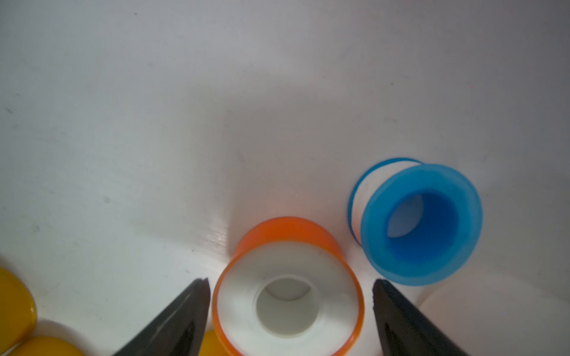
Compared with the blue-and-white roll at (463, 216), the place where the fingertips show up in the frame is lower.
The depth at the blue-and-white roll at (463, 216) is 3.5 inches.
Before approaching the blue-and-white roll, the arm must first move 3.1 inches to the right and 1.3 inches up.
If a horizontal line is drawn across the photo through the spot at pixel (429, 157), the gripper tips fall below it.
